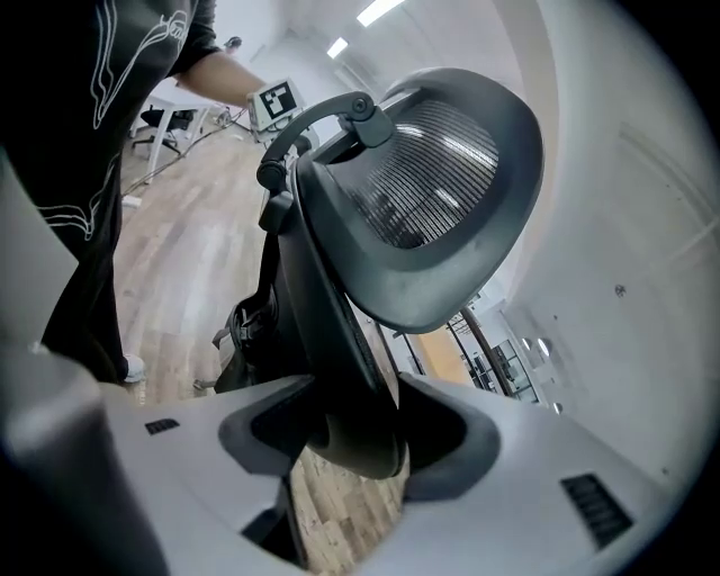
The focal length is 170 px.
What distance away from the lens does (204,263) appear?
89.7 cm

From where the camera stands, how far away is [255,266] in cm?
124.0

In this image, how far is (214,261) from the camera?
96.7cm

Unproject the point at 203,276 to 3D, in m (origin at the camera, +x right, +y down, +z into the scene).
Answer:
(-0.992, -0.078, 0.855)

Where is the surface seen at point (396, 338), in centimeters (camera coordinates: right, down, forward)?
(47.8, 63.7, 210.0)

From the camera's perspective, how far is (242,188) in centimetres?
166.7

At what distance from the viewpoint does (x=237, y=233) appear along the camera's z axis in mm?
1269

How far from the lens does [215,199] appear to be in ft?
4.082

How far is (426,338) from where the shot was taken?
94.1 cm

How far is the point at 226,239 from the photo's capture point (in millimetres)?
1144

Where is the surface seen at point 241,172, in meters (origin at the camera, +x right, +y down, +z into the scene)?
(-1.662, -1.635, 1.835)

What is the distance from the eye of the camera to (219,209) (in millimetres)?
1233
